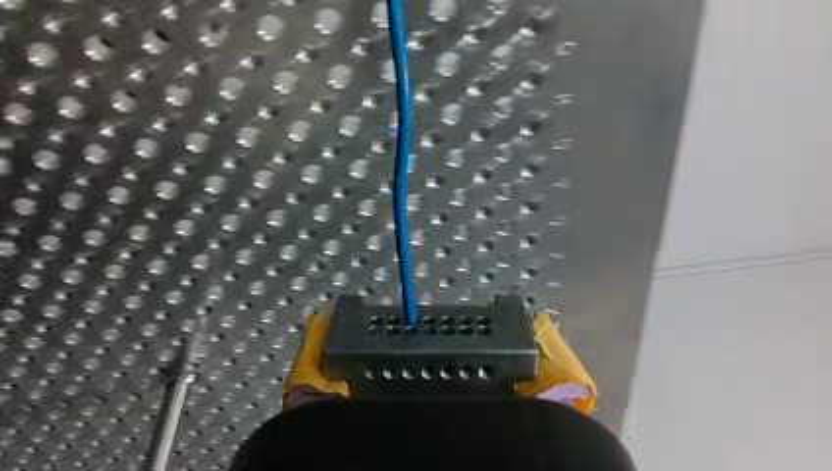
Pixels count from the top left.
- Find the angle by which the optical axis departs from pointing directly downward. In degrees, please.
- 39°.
